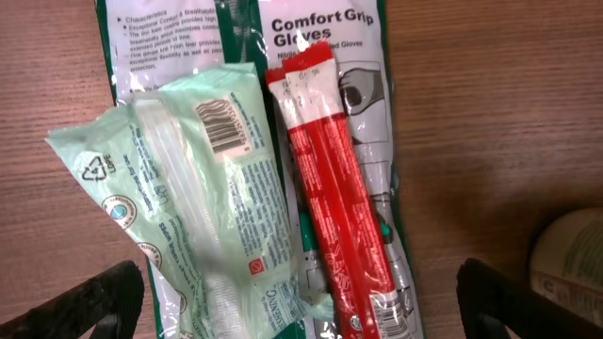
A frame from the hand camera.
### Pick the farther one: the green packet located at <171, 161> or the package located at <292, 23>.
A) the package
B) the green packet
A

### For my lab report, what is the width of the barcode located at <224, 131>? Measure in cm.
1.4 cm

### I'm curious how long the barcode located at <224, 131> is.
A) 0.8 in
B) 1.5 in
A

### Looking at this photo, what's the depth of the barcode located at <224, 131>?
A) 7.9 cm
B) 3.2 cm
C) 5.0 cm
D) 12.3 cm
D

